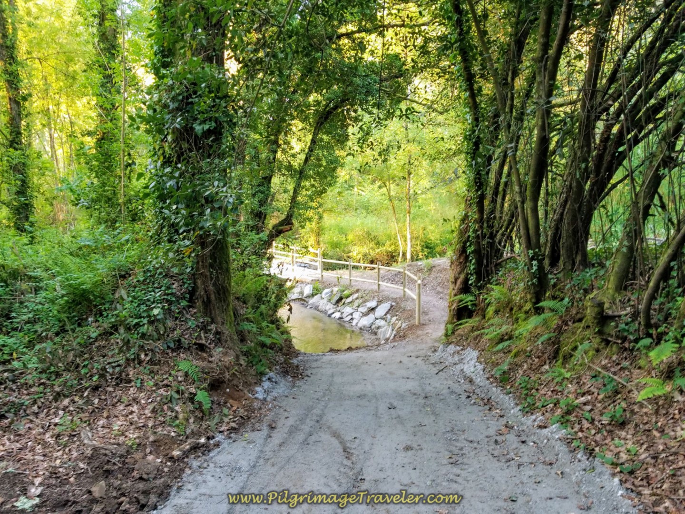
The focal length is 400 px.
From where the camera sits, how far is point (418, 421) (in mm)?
4488

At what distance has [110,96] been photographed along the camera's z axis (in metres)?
8.02

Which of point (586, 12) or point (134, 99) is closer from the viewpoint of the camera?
point (586, 12)

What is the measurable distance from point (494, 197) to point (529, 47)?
248 cm

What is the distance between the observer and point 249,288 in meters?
6.85

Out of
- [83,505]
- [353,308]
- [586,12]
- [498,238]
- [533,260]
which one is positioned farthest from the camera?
[353,308]

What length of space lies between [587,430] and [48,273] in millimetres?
5915

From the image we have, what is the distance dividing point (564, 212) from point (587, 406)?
2748 mm

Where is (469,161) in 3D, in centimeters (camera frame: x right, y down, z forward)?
(243, -184, 766)

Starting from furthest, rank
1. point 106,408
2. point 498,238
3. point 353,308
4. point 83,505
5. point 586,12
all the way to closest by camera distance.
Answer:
point 353,308
point 498,238
point 586,12
point 106,408
point 83,505

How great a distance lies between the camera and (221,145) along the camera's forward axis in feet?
16.2

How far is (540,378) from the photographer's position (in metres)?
4.68

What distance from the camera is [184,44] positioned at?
382 cm

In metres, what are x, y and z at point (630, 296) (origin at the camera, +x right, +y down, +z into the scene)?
(3.07, 0.42, 4.26)

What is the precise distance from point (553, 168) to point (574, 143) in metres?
1.11

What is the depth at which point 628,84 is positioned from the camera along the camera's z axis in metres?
4.52

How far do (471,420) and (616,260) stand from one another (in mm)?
2405

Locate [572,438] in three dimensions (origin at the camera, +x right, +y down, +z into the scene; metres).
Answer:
(1.98, 1.56, 3.43)

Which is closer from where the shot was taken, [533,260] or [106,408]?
[106,408]

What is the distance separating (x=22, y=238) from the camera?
6285 mm

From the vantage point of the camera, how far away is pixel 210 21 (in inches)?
188

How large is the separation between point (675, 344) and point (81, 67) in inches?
604

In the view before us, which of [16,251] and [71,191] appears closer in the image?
[16,251]
